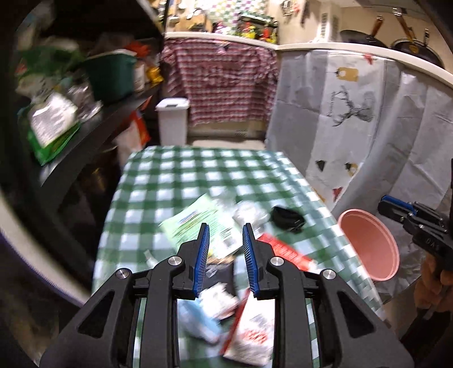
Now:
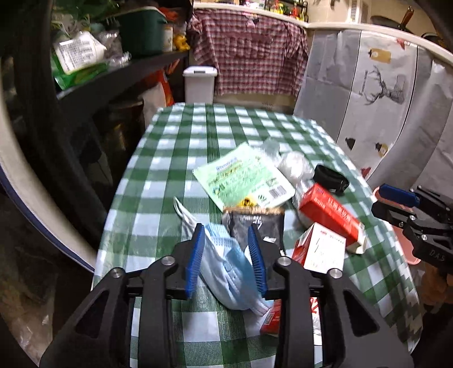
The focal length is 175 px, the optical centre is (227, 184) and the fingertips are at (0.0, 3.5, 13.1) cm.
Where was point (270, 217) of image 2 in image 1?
[223, 265]
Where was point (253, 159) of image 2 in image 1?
[210, 211]
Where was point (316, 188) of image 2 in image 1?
[265, 235]
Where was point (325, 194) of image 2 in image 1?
[273, 240]
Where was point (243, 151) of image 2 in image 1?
[203, 204]
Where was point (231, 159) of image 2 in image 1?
[192, 211]
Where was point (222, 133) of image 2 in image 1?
[188, 181]
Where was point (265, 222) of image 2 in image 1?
[219, 269]
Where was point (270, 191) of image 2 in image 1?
[223, 242]
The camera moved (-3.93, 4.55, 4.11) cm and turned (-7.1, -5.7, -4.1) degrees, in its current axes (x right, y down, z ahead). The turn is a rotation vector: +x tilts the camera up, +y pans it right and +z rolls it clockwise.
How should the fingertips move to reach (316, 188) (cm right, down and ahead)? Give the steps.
In image 1: (265, 235)
Lens distortion: too large to triangulate
Depth: about 19.4 cm
Right of the camera: about 11.0 cm
Down from the camera: about 0.4 cm
From the fingertips = (right, down, depth) - fingertips = (11.0, 0.4, 19.4) - (0.0, 3.5, 13.1) = (11.0, -3.1, 6.3) cm
Between the fingers? no
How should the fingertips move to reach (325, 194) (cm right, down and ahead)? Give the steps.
In image 1: (273, 240)
Lens distortion: too large to triangulate
Depth: about 19.2 cm
Right of the camera: about 12.2 cm
Down from the camera: about 1.2 cm
From the fingertips = (right, down, depth) - fingertips = (12.2, 1.2, 19.2) - (0.0, 3.5, 13.1) = (12.2, -2.3, 6.1) cm
Between the fingers? no
